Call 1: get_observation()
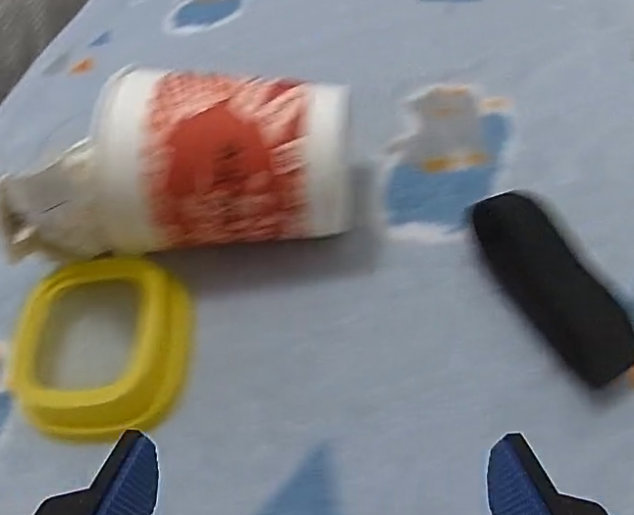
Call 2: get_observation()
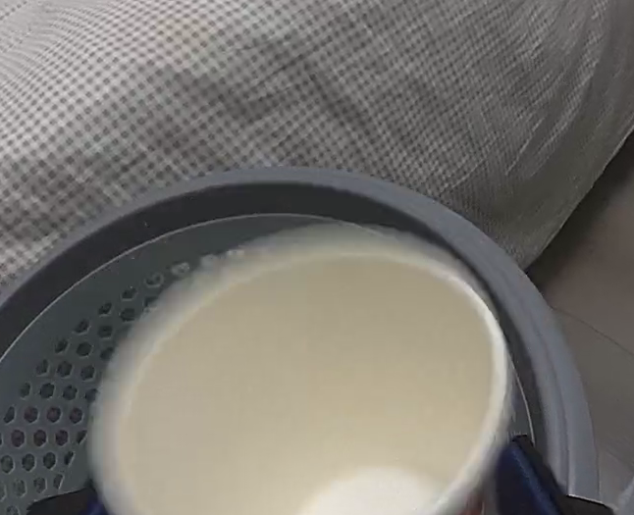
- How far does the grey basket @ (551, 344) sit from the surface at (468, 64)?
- 11.5 in
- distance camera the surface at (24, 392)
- 10.4 in
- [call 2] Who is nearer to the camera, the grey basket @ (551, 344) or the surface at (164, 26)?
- the grey basket @ (551, 344)
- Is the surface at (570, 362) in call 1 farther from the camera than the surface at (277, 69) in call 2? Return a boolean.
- false
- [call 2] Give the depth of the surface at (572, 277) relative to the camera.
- 27.4 in
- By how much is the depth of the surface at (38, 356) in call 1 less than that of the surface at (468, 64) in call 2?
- 7.8 in
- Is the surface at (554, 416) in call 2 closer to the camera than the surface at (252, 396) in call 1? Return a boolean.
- true
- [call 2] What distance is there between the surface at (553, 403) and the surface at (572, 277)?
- 23.6 in
